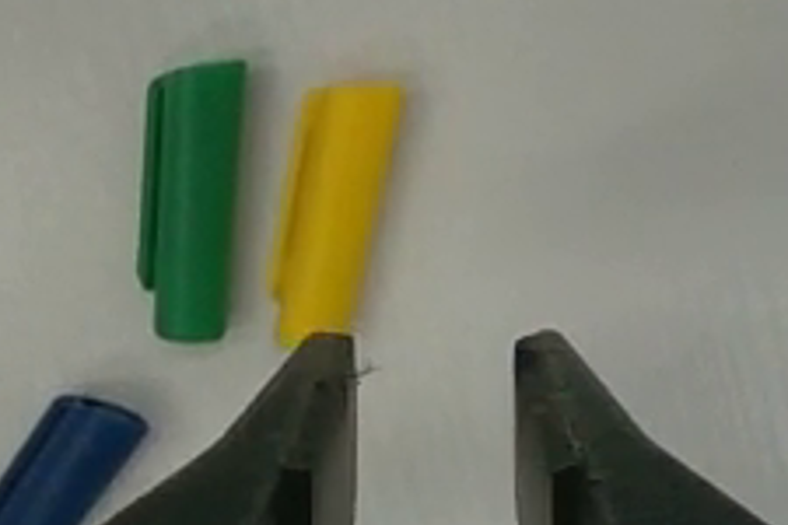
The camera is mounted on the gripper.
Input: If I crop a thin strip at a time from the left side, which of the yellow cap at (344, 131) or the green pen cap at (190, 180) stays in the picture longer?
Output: The yellow cap.
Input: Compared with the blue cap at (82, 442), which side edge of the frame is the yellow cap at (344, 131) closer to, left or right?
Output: Right.
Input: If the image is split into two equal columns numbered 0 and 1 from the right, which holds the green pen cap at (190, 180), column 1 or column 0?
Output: Column 1.
